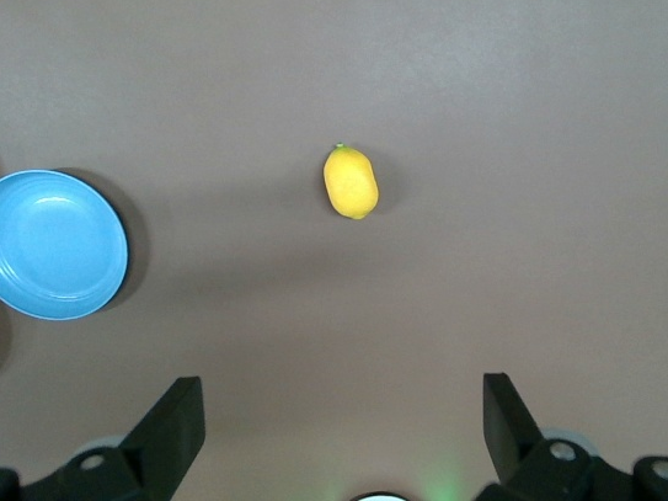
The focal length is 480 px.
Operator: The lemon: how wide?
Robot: 58mm
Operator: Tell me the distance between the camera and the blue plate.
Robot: 610mm
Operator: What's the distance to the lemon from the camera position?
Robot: 550mm
